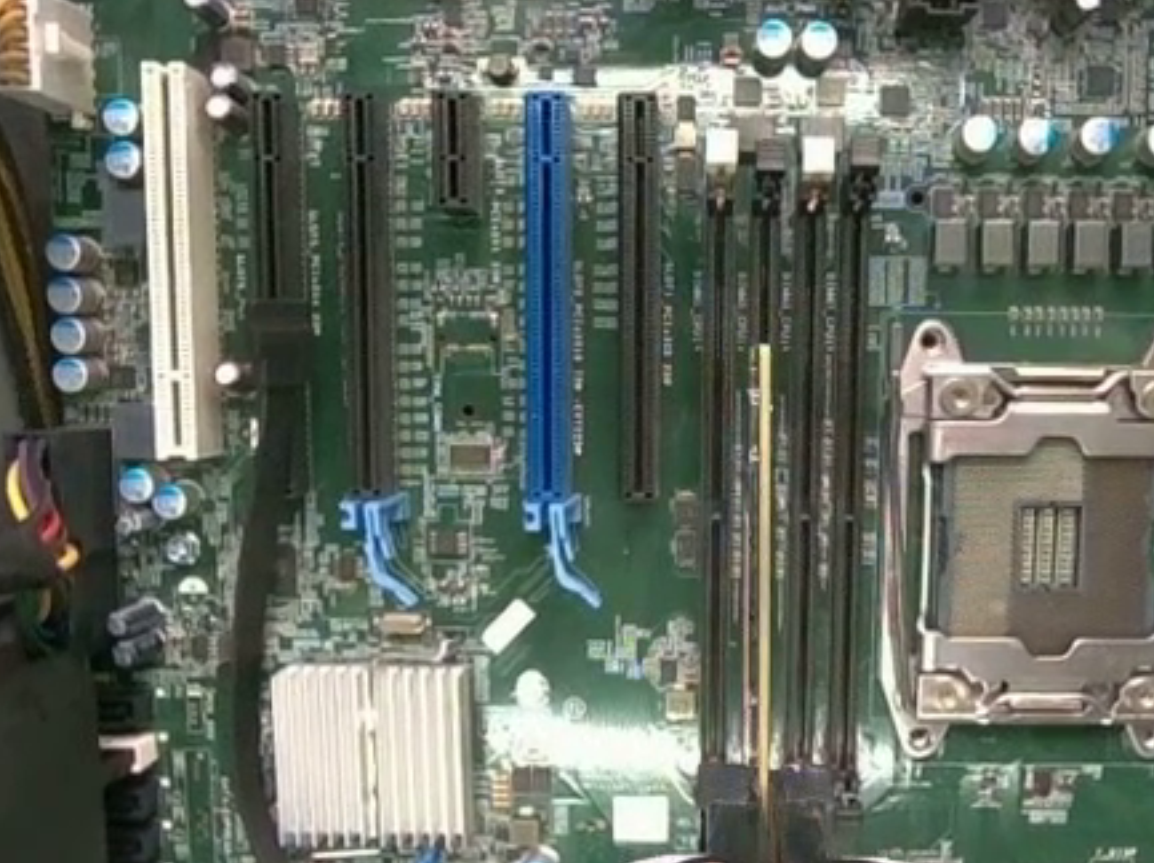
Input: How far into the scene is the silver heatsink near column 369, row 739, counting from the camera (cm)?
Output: About 24.5 centimeters
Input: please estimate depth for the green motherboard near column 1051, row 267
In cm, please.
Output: About 23.8 centimeters
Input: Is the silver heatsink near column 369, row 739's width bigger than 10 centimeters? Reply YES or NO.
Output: NO
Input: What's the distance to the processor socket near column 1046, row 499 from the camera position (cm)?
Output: About 24.2 centimeters
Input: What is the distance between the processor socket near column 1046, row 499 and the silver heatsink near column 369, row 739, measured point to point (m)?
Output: About 0.167 meters
